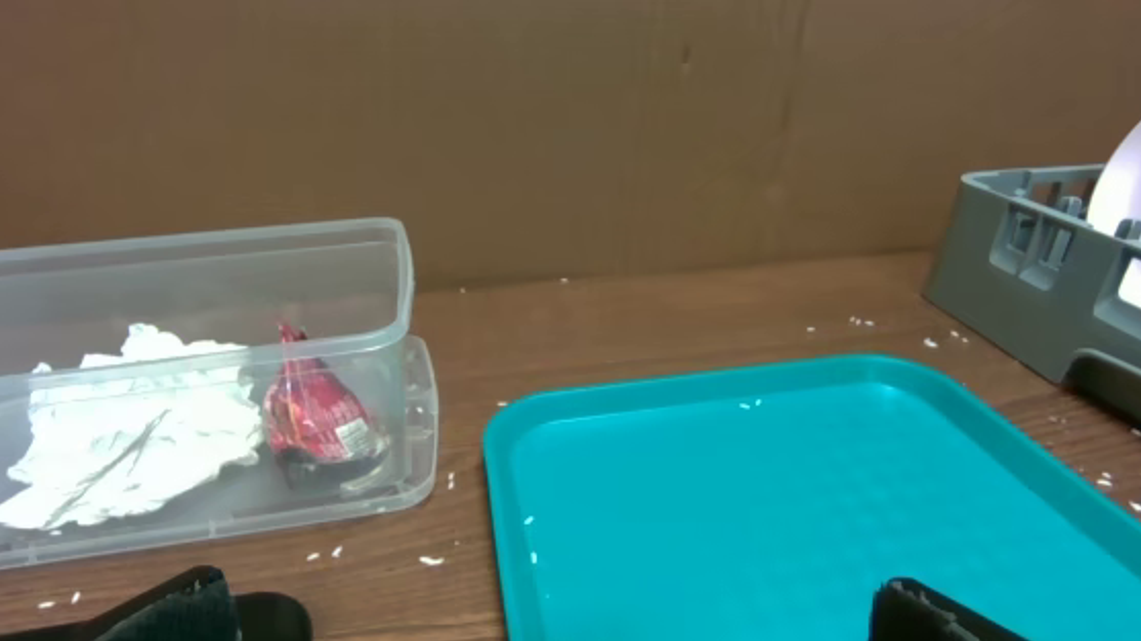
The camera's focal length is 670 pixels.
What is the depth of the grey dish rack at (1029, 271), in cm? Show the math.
True span ≈ 12.8 cm
Edges: (1053, 379), (1138, 222)
Span in the image = √((1138 − 1053)² + (379 − 222)²) = 179 px
Distance = focal length × true span ÷ span in the image = 670 × 12.8 ÷ 179 = 47.9 cm
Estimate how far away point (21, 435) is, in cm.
30.7
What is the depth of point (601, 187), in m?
0.586
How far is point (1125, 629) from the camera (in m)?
0.284
